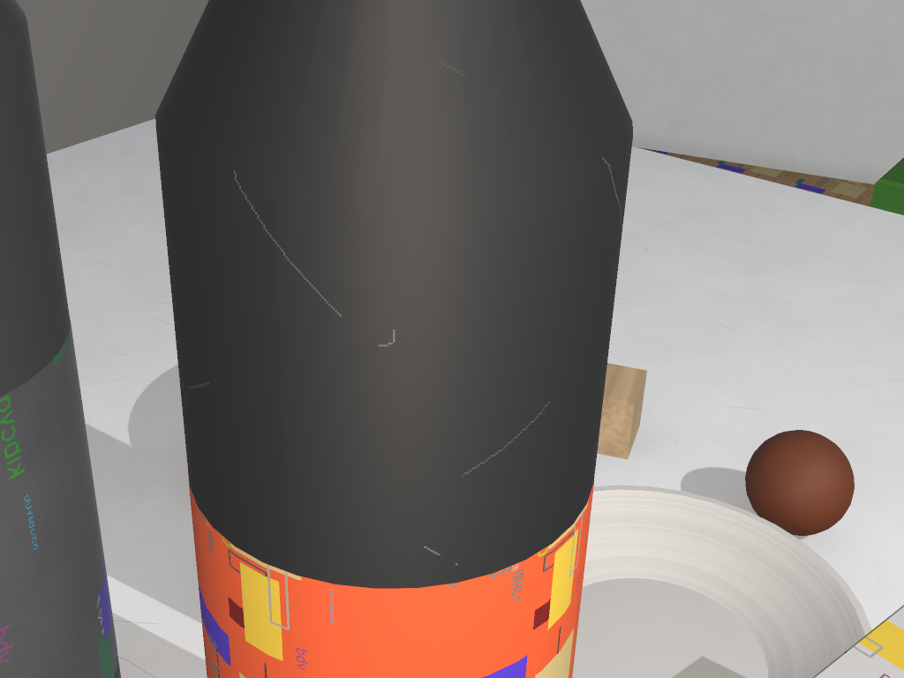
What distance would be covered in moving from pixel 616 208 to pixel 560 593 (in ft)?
0.275

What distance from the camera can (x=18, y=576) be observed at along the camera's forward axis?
295 millimetres

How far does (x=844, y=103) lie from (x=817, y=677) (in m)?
2.529

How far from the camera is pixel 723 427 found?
55.5cm

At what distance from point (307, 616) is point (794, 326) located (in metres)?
0.475

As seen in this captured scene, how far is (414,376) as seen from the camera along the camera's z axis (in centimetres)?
19.8

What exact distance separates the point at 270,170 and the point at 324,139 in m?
0.010

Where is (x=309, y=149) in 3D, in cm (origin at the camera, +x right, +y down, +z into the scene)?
(-2.2, -2.9, 18.3)

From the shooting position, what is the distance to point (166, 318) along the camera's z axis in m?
0.630

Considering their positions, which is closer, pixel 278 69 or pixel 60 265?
pixel 278 69

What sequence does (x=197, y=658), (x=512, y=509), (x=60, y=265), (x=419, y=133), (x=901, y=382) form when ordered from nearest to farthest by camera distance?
(x=419, y=133), (x=512, y=509), (x=60, y=265), (x=197, y=658), (x=901, y=382)

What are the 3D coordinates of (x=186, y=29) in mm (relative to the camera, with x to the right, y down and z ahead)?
(-231, -269, 1026)

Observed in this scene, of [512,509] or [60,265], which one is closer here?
[512,509]

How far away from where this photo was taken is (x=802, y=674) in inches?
15.89

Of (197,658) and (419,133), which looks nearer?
(419,133)

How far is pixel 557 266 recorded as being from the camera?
7.83 inches

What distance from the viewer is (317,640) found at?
0.229m

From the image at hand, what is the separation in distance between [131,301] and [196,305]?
45.5 cm

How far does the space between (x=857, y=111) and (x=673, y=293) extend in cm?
216.2

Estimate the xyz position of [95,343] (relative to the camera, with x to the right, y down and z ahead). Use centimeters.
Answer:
(-18.2, 0.2, 60.4)

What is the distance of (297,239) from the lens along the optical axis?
7.38 inches

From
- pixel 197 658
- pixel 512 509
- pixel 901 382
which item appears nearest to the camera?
pixel 512 509

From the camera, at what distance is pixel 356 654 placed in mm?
228
